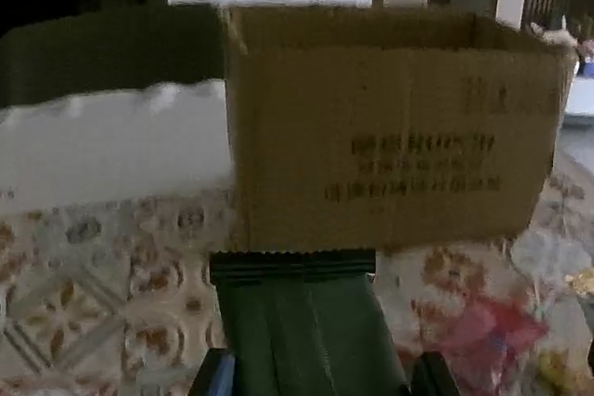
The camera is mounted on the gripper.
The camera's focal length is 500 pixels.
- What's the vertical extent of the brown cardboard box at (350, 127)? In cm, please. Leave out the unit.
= 15.1
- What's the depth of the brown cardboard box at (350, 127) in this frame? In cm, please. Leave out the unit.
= 29.3
